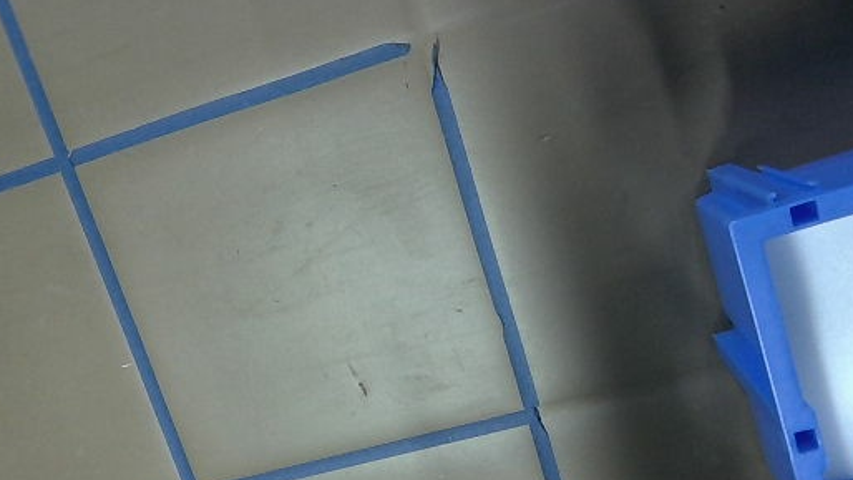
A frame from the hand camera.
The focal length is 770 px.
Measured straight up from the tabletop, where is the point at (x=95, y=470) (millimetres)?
0 mm
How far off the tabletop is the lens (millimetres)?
453 mm
